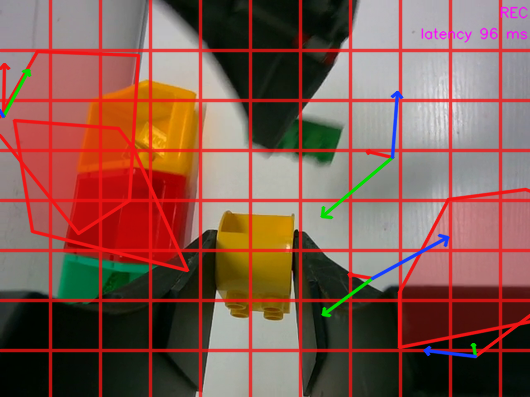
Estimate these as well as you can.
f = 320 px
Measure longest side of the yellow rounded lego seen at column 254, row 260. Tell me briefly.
4.3 centimeters, roughly.
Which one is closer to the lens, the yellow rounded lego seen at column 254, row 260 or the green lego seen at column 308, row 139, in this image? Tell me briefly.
The yellow rounded lego, it seems.
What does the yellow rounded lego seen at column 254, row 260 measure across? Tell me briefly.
About 3.1 centimeters across.
